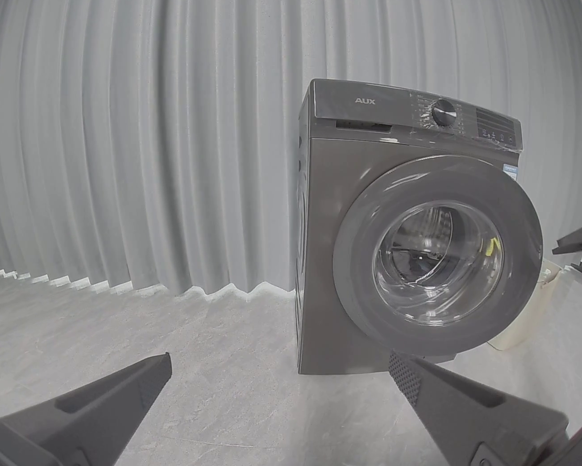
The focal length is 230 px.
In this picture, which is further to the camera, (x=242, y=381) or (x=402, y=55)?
(x=402, y=55)

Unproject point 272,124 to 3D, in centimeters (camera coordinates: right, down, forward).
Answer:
(-7.1, -44.7, 90.5)

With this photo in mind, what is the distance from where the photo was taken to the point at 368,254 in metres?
0.510

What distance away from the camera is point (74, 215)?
36.32 inches

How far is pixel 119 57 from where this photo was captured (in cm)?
72.1

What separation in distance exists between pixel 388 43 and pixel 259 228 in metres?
1.035

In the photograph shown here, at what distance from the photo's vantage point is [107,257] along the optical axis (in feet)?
3.354

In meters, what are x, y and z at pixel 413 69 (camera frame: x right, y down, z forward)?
(0.546, -0.717, 0.829)

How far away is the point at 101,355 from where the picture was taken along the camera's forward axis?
0.659m

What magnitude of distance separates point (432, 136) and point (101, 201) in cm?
134.6

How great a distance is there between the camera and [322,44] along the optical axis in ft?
2.598

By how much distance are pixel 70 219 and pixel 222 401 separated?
122.8cm

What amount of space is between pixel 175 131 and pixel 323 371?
109.9 cm

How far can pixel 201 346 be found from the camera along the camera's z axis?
0.795 m

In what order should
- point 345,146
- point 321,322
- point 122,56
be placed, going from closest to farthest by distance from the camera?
1. point 345,146
2. point 321,322
3. point 122,56

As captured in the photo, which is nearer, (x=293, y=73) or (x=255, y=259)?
(x=293, y=73)

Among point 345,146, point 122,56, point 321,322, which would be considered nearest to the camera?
point 345,146

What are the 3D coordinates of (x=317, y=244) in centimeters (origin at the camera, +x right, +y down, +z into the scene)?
(6.0, 2.7, 53.1)

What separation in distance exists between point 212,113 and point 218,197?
37.7 cm

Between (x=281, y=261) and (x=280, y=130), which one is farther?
(x=281, y=261)

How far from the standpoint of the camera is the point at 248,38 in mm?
783

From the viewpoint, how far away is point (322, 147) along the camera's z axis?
45.9 cm

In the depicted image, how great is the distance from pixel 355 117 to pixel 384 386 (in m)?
0.785
